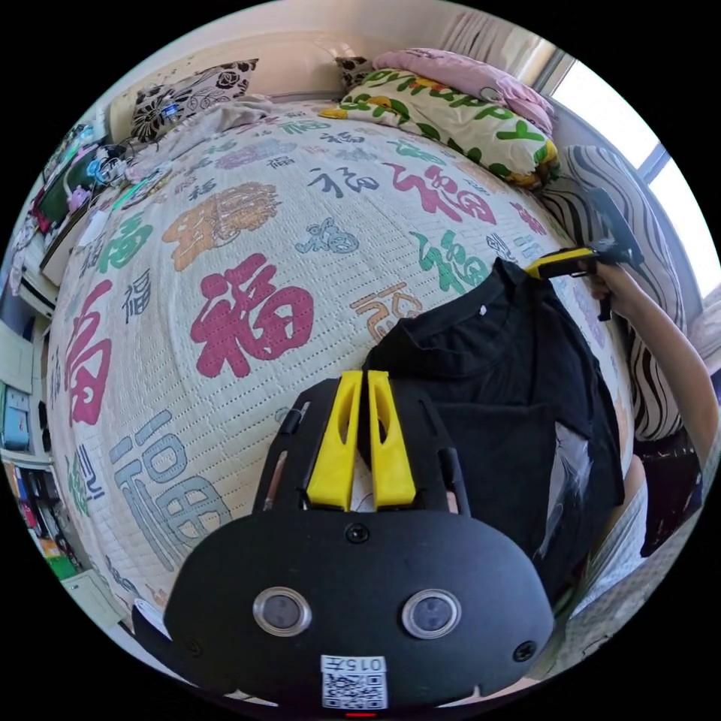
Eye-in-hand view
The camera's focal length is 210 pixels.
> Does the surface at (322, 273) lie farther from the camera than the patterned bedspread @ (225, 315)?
Yes.
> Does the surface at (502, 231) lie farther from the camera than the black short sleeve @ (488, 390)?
Yes.
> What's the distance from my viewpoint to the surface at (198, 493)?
Estimated at 151 mm.
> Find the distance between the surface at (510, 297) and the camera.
Close to 261 mm.
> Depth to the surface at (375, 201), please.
Approximately 281 mm.
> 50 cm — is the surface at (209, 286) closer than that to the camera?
Yes.
